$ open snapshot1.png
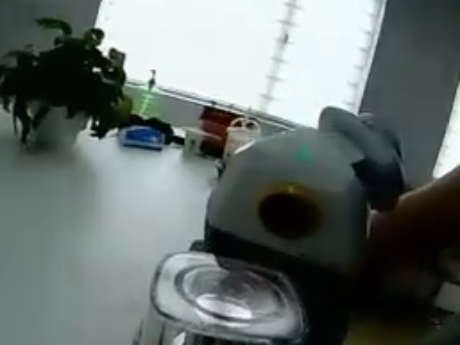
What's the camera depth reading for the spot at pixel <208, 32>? 2.35 m
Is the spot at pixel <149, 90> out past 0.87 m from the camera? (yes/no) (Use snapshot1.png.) yes
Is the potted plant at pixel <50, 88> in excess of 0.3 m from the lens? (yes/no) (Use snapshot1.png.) yes
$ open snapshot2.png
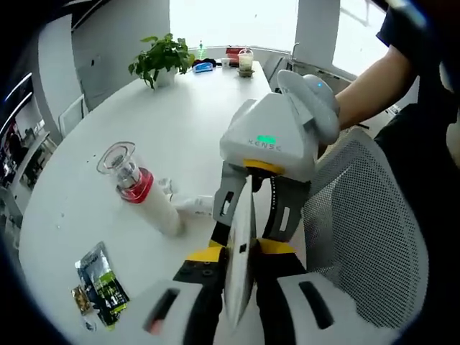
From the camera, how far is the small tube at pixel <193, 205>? 0.23 m
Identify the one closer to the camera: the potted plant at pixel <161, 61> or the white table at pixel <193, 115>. the white table
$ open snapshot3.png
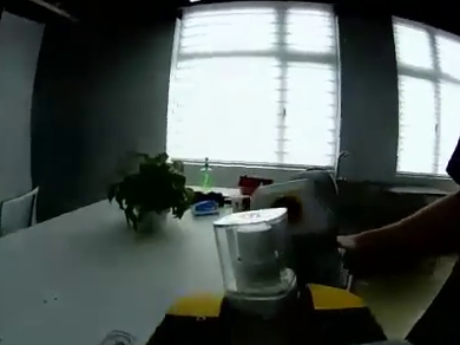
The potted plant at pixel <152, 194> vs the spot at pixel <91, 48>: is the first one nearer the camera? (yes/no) yes
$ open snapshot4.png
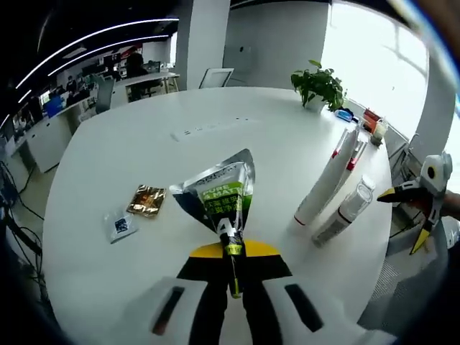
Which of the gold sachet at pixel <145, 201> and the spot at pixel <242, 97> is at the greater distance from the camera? the spot at pixel <242, 97>
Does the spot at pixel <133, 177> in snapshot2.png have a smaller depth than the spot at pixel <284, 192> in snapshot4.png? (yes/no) yes
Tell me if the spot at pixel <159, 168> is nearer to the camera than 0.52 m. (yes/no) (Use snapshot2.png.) yes
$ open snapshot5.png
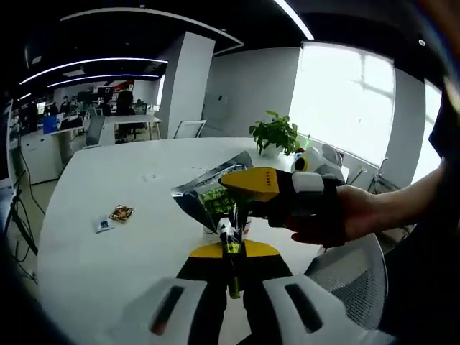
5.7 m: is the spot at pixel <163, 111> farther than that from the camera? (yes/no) no
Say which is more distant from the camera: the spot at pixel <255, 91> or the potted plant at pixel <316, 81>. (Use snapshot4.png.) the spot at pixel <255, 91>
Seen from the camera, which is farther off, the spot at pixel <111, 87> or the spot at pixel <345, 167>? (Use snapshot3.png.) the spot at pixel <111, 87>
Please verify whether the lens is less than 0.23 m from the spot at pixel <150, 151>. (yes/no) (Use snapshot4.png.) no
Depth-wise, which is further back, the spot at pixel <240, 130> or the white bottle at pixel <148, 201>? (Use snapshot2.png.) the white bottle at pixel <148, 201>
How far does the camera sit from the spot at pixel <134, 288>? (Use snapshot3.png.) 0.61 m
